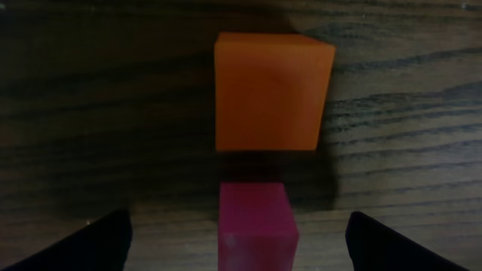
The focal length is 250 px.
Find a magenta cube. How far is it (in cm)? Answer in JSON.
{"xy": [256, 225], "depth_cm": 7.9}
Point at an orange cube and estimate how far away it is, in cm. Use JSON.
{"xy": [272, 89], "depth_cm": 5.5}
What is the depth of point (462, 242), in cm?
12.1
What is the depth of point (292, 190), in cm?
10.2
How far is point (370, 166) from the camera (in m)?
0.098
